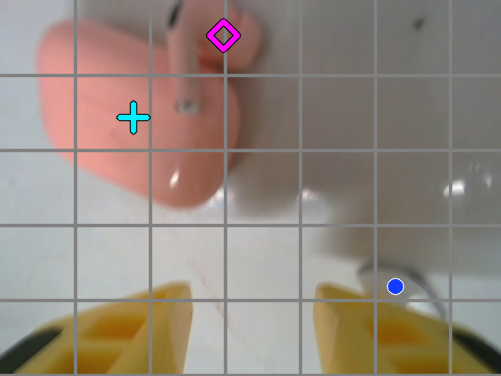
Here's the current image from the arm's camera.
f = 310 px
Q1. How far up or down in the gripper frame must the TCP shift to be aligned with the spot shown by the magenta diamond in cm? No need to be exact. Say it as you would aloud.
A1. up: seven centimetres

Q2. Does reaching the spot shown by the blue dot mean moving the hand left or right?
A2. right

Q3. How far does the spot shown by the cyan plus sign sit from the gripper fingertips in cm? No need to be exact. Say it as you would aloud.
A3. six centimetres

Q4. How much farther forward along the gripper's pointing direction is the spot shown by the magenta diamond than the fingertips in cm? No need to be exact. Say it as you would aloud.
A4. one centimetre

